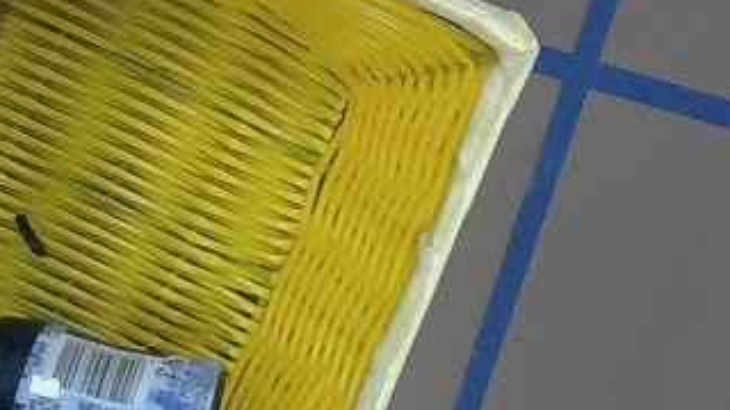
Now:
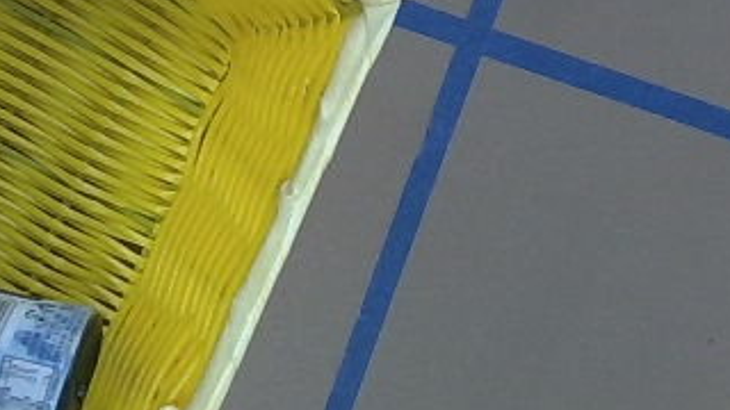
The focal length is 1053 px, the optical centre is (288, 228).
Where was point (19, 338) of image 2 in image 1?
[153, 398]
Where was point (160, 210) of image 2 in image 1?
[277, 260]
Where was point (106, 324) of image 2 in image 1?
[227, 375]
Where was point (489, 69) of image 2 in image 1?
[597, 102]
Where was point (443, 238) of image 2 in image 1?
[554, 272]
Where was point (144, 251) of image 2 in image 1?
[262, 301]
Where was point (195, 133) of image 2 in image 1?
[310, 181]
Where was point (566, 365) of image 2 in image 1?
[680, 394]
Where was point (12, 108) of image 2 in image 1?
[124, 164]
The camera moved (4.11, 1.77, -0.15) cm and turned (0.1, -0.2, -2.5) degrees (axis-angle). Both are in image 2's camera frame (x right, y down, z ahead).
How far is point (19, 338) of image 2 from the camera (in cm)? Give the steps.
Same point in image 1: (153, 398)
Lens distortion: small
With the camera's turn undone = (153, 398) rotated by (-0.1, 0.2, 2.5) degrees = (149, 394)
Parallax in x = 149 - 19 = 130 px
Pixels from centre = 149 - 288 = -139 px
Depth = (focal length * move right - pixels from centre * move ahead) / parallax = (1053 * 4.11 - (-139) * (-0.15)) / 130 = (4327.83 - 20.85) / 130 = 4306.98 / 130 = 33.1 cm
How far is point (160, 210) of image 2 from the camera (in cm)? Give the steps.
Same point in image 1: (277, 260)
Lens distortion: small
With the camera's turn undone = (277, 260) rotated by (-0.1, 0.2, 2.5) degrees = (279, 261)
Parallax in x = 279 - 160 = 119 px
Pixels from centre = 279 - 288 = -9 px
Depth = (focal length * move right - pixels from centre * move ahead) / parallax = (1053 * 4.11 - (-9) * (-0.15)) / 119 = (4327.83 - 1.35) / 119 = 4326.48 / 119 = 36.4 cm
